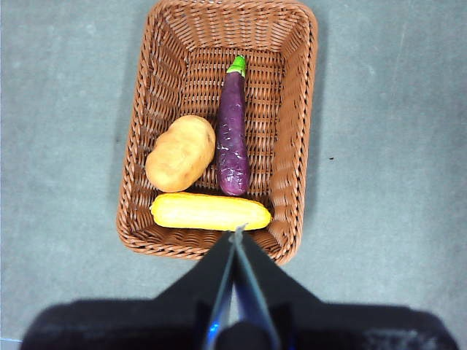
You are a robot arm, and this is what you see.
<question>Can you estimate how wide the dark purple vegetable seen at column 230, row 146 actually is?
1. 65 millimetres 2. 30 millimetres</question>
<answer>2</answer>
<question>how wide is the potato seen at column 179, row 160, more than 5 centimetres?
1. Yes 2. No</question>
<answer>1</answer>
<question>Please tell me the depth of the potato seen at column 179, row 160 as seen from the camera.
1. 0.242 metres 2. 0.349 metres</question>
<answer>2</answer>
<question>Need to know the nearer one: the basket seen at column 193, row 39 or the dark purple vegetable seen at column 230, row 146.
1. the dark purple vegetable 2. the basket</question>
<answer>1</answer>
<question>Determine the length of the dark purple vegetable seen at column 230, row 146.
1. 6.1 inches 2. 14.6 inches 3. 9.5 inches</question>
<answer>1</answer>
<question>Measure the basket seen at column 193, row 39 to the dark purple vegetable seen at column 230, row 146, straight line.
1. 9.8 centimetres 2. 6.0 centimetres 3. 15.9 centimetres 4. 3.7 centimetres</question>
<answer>3</answer>
